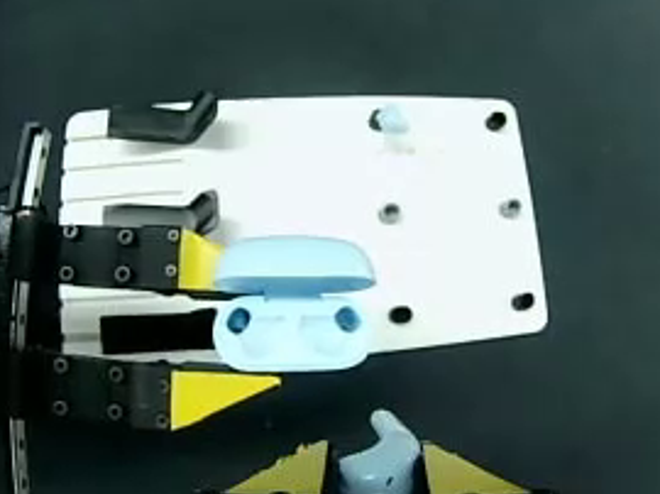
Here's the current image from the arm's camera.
Input: For the light blue earbud case, is its width over 8.5 cm?
(1) Yes (2) No
Output: 2
Input: When you look at this photo, can you tell me which of the two, the white stand board or the light blue earbud case, is positioned farther away from the camera that took it?
(1) the light blue earbud case (2) the white stand board
Output: 2
Input: How far is the light blue earbud case at (294, 338) from the white stand board at (438, 204)?
(1) 18.4 cm (2) 186.5 cm (3) 86.2 cm (4) 39.8 cm
Output: 1
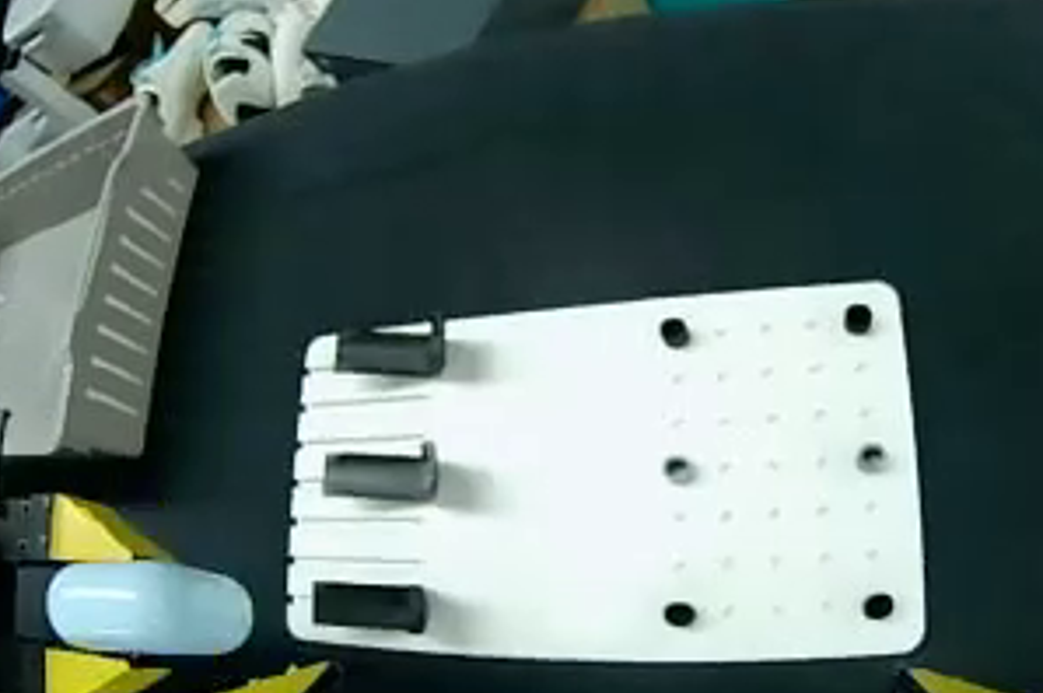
Input: For the board, is its width over 7 cm?
(1) Yes (2) No
Output: 1
Input: When you look at this photo, can you tell me which of the two, the board or the case, is positioned farther away from the camera that took it?
(1) the case (2) the board
Output: 2
Input: How far is the case at (159, 610) from the board at (743, 439)?
(1) 5.9 cm (2) 11.7 cm (3) 23.1 cm
Output: 3
